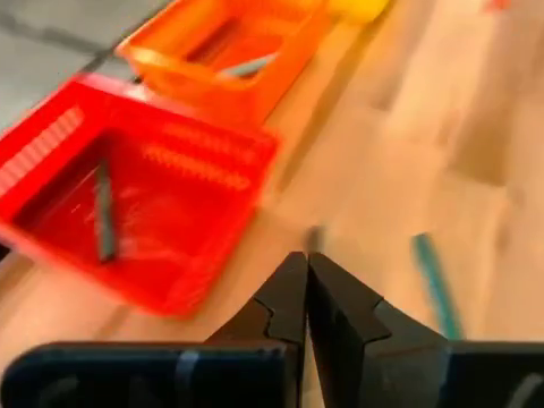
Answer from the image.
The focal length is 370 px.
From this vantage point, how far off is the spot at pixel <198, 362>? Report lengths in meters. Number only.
0.03

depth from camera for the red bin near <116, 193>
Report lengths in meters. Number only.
0.25

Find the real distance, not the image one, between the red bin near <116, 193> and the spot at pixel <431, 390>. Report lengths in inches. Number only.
10

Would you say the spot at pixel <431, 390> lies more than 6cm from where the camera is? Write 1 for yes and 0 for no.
0

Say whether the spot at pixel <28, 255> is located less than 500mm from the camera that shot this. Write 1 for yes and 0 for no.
1

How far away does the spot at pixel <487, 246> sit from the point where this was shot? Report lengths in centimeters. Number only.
22

